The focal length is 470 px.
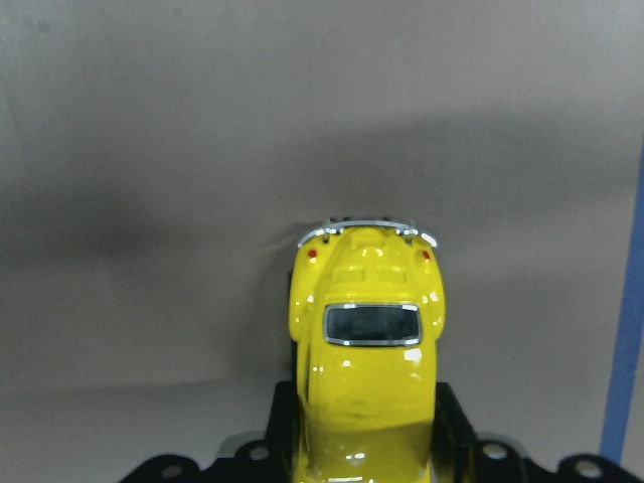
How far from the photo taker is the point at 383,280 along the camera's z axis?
0.134 metres

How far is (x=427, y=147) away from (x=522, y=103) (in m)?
0.031

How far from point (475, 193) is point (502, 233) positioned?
0.017 metres

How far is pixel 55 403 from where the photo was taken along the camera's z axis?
0.155m

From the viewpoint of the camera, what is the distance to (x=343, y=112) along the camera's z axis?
0.133 m

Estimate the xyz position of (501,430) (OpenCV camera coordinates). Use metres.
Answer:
(0.065, 0.070, 0.171)

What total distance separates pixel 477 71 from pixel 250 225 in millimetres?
80

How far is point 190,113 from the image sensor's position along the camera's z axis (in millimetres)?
130

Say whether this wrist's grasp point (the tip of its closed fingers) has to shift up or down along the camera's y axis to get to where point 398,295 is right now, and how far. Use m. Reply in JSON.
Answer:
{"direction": "up", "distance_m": 0.043}

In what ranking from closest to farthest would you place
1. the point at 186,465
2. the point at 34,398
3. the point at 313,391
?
the point at 186,465
the point at 313,391
the point at 34,398

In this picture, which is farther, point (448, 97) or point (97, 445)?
point (97, 445)

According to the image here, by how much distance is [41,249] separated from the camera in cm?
13.9

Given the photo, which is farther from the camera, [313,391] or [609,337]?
[609,337]

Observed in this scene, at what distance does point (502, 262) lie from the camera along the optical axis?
0.152 metres

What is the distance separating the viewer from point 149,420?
0.159 metres

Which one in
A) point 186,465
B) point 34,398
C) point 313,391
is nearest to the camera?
point 186,465

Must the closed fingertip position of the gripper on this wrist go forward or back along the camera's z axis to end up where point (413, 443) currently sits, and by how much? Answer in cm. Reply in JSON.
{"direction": "back", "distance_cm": 2.8}

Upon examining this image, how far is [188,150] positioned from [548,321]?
0.132m

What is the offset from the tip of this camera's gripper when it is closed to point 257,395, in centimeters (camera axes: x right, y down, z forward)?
(-3.6, -0.5, -0.1)

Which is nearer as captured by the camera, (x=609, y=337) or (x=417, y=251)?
(x=417, y=251)

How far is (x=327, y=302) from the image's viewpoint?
0.434ft

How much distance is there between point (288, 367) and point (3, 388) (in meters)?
0.094

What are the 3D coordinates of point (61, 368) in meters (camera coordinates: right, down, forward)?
(-0.086, 0.042, 0.152)

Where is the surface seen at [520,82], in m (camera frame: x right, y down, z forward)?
(0.056, -0.046, 0.134)

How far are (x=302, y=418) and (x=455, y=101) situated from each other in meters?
0.104

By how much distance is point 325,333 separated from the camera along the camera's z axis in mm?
132

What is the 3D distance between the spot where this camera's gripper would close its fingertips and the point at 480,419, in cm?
4.6
